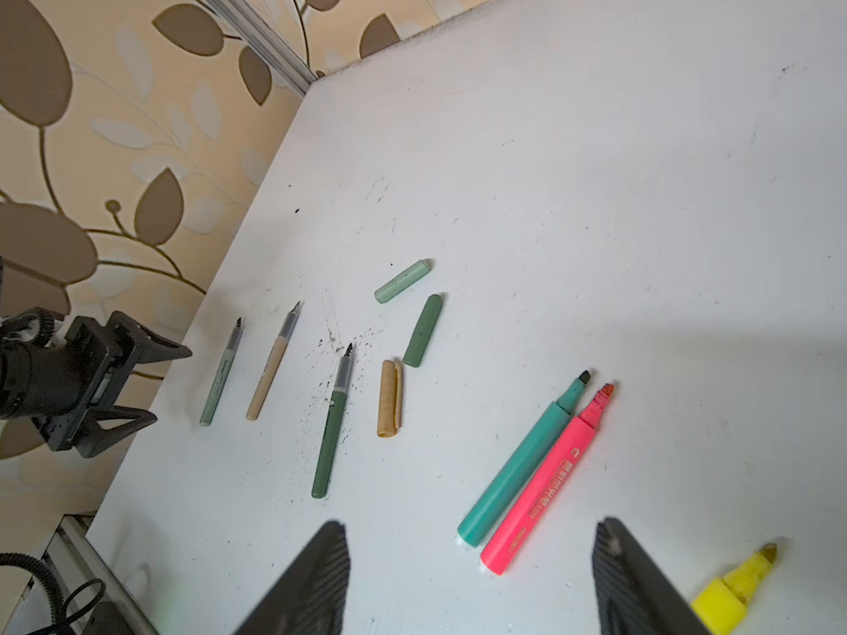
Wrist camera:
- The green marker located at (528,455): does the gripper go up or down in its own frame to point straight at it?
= down
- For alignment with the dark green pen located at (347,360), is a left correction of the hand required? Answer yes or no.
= Yes.
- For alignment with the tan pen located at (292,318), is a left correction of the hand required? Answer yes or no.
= Yes.
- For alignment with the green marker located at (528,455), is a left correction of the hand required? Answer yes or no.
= No.
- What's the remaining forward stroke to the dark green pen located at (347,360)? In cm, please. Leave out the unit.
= 26.1
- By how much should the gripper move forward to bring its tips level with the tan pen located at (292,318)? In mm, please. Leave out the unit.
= 348
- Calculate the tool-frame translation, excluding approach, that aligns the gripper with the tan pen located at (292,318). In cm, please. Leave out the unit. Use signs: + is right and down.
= (-19.2, 13.4)
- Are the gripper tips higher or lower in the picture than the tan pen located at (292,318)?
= Lower.
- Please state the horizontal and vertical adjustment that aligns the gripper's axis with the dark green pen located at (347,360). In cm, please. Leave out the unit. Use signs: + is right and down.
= (-10.9, 12.8)
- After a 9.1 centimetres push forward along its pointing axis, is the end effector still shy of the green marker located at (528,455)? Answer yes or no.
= Yes.
